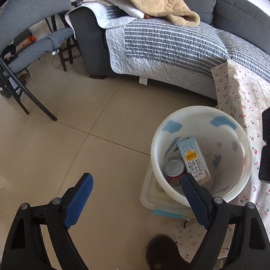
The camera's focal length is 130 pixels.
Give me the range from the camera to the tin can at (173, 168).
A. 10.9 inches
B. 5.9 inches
A.
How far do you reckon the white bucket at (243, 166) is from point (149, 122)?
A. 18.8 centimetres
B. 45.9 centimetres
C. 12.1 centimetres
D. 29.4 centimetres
B.
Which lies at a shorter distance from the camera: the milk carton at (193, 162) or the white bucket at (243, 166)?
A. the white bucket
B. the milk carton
A.
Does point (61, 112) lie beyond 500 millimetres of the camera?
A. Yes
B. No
A.
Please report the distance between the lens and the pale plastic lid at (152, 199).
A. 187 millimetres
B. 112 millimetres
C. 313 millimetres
C.
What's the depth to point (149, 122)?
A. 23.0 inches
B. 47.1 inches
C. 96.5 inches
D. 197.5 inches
A.
